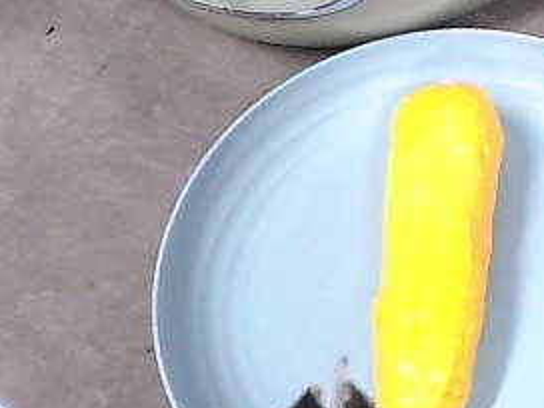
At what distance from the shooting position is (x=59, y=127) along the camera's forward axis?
0.422 m

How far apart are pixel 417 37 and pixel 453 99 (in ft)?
0.155

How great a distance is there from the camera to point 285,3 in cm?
34.0

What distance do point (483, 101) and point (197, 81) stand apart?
0.144 m

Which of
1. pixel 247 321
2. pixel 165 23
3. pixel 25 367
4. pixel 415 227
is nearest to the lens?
pixel 415 227

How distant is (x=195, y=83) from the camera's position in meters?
0.412

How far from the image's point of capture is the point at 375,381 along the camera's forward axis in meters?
0.312

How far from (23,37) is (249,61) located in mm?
124

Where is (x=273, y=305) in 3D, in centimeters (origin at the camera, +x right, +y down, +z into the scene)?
(0.0, 3.8, 33.8)

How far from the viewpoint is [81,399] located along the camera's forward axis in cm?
34.7

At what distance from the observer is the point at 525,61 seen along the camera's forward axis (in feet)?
1.125

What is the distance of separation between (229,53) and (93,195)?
0.292ft

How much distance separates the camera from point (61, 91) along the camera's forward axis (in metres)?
0.433

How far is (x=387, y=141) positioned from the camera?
1.176 ft

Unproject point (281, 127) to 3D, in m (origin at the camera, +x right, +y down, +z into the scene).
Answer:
(0.004, -0.031, 0.364)

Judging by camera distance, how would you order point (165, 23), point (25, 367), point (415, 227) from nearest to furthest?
point (415, 227) < point (25, 367) < point (165, 23)

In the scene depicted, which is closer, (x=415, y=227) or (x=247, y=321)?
(x=415, y=227)

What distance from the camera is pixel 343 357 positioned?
1.049ft

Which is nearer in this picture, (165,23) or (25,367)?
(25,367)

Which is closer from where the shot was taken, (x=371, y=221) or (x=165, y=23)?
(x=371, y=221)

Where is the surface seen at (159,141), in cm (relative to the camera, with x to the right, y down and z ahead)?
(-4.9, -2.8, 40.1)

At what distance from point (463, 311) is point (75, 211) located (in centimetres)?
18.4

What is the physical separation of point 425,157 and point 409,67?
0.202 feet
